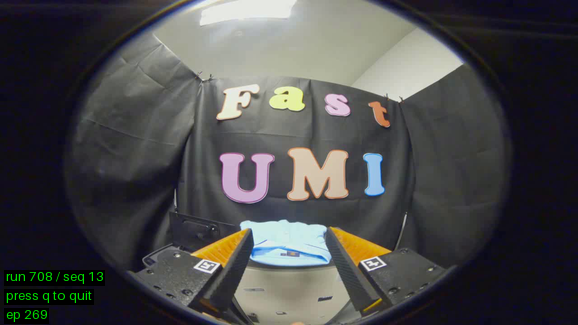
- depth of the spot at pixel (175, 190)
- Approximately 593 millimeters.
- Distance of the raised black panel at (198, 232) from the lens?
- 433 millimeters from the camera.
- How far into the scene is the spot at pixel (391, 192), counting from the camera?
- It's roughly 717 millimeters from the lens.
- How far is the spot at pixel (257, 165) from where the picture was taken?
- About 698 millimeters from the camera.
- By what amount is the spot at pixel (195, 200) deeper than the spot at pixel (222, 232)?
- The spot at pixel (195, 200) is 166 millimeters farther back.
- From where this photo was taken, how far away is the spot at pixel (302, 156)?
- It's 717 millimeters away.
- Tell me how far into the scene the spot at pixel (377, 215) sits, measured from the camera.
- That's 684 millimeters.
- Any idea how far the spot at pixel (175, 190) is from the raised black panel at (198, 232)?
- That's roughly 337 millimeters.
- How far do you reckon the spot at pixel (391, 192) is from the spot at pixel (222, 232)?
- Best guess: 886 millimeters.
